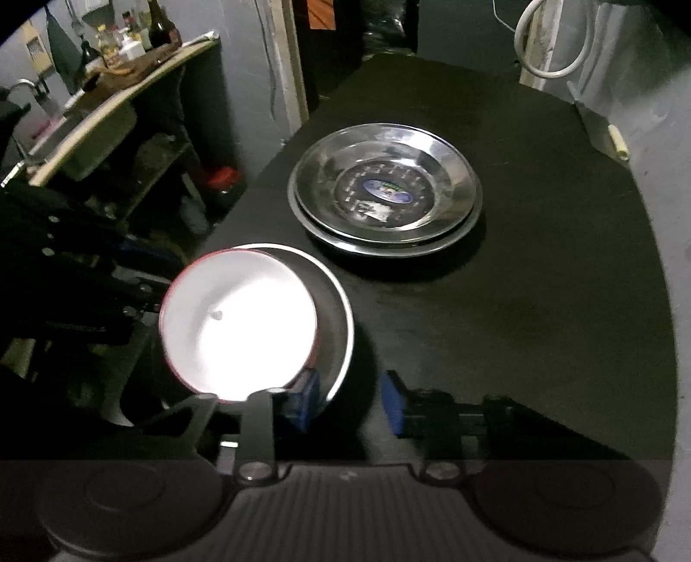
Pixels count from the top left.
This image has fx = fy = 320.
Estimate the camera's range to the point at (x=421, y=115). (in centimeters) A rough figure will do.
37 centimetres.
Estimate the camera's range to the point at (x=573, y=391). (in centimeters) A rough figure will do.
20 centimetres.
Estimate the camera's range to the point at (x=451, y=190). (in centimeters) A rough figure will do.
27 centimetres.
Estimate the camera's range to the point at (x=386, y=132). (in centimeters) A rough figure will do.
30 centimetres.
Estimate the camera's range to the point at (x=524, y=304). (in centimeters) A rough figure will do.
23 centimetres.
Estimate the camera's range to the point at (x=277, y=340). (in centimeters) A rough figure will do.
16 centimetres.
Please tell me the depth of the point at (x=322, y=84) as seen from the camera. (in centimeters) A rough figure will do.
152 centimetres.
